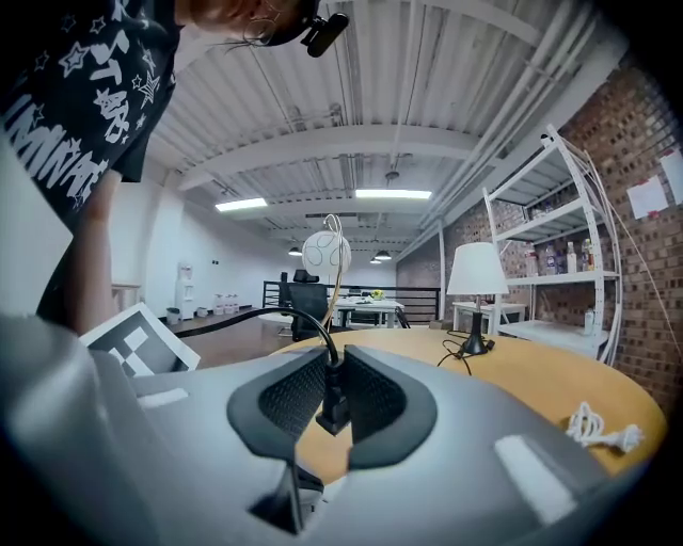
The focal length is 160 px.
[INFO] the surface at (252, 156) observed depth: 5.3ft
[INFO] depth reading for the surface at (432, 318): 9.6ft
[INFO] the surface at (249, 155) observed depth: 5.4ft
[INFO] the surface at (433, 251) / the surface at (252, 156) distance: 12.5ft
[INFO] the surface at (437, 148) depth (from camera): 4.5ft
[INFO] range to the surface at (275, 157): 5.4ft
